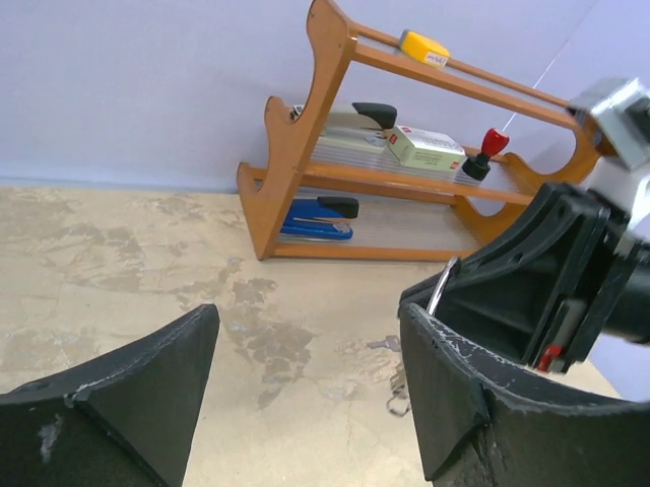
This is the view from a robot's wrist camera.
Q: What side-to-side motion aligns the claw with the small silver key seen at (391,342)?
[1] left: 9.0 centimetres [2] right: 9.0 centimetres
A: [2]
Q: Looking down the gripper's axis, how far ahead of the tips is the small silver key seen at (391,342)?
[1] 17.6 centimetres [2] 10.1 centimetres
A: [1]
